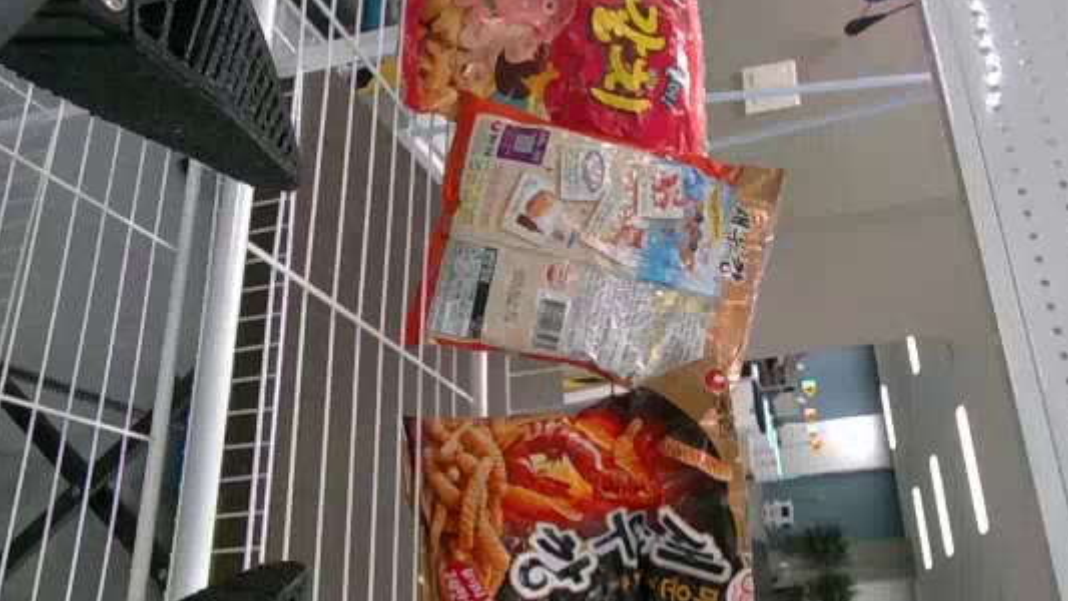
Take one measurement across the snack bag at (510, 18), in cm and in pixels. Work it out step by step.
Real size ≈ 20.5 cm
Endpoints: (407, 2), (699, 49)
Size in the image = √((699 - 407)² + (49 - 2)²) = 296 px
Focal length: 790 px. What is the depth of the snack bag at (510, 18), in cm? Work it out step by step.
Distance = focal length · real size / size in the image = 790 · 20.5 / 296 = 54.7 cm
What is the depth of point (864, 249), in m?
1.74
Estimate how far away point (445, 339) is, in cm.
48.9
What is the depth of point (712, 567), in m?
0.40
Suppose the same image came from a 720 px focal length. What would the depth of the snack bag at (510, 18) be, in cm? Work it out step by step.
Distance = focal length · real size / size in the image = 720 · 20.5 / 296 = 49.9 cm
